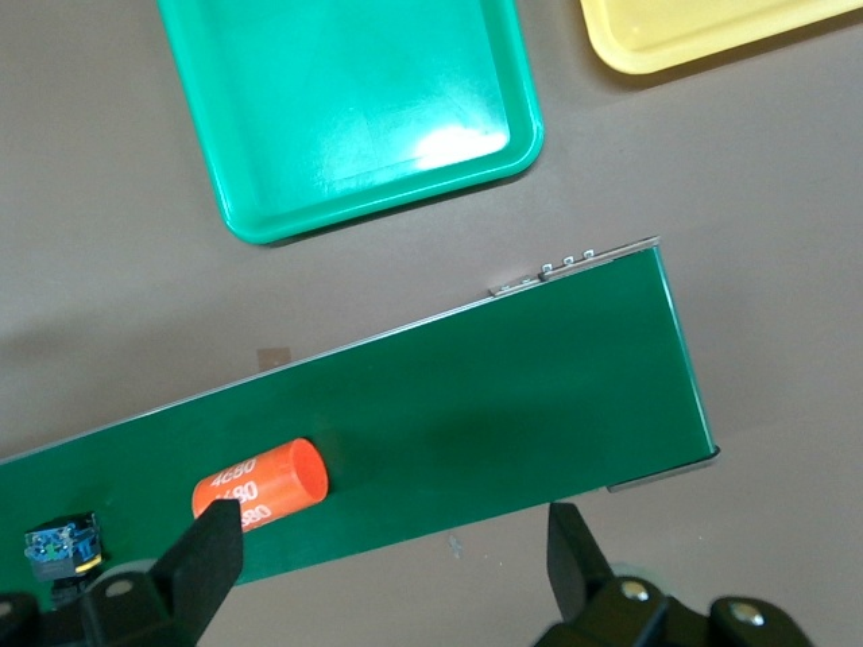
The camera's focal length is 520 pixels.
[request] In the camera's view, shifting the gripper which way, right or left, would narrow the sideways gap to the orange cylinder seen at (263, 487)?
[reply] left
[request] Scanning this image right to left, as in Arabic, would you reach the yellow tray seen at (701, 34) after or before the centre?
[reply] before
